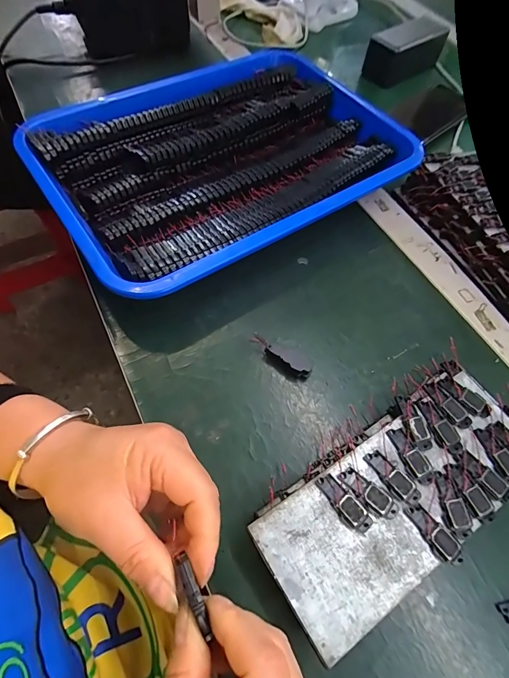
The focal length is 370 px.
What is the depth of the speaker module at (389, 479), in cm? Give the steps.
Edges: (366, 454), (418, 500)
Actual span ≈ 4.5 cm
Apparent span = √((418 - 366)² + (500 - 454)²) = 69 px
Depth = focal length · actual span / apparent span = 370 · 4.5 / 69 = 24.1 cm
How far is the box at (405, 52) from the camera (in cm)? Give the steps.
Edges: (361, 69), (448, 33)
Actual span ≈ 13.9 cm
Apparent span = √((448 - 361)² + (69 - 33)²) = 94 px
Depth = focal length · actual span / apparent span = 370 · 13.9 / 94 = 54.7 cm
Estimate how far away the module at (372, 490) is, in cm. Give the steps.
Edges: (340, 473), (396, 514)
Actual span ≈ 4.4 cm
Apparent span = √((396 - 340)² + (514 - 473)²) = 69 px
Depth = focal length · actual span / apparent span = 370 · 4.4 / 69 = 23.6 cm
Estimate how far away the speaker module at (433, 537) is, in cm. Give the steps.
Edges: (408, 505), (459, 562)
Actual span ≈ 4.6 cm
Apparent span = √((459 - 408)² + (562 - 505)²) = 76 px
Depth = focal length · actual span / apparent span = 370 · 4.6 / 76 = 22.4 cm
